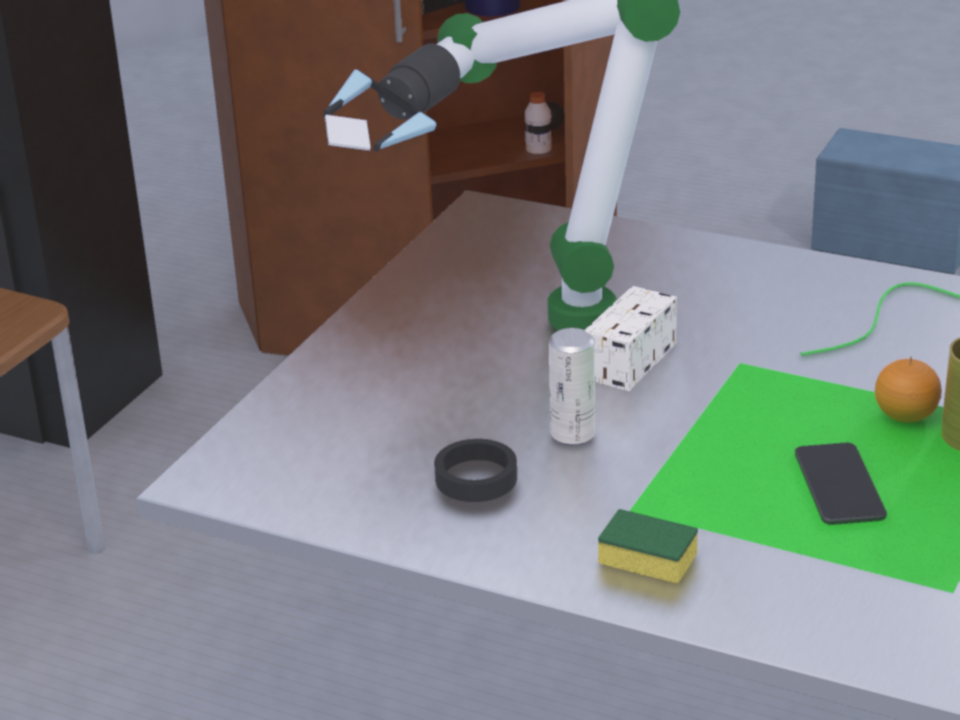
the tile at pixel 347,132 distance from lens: 7.7 ft.
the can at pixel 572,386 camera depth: 7.3 ft.
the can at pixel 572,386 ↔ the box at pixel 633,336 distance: 0.5 ft.
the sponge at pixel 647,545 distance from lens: 6.7 ft.
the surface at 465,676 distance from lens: 9.6 ft.
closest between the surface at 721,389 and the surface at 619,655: The surface at 721,389.
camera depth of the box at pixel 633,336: 7.7 ft.
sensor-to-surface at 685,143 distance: 14.9 ft.
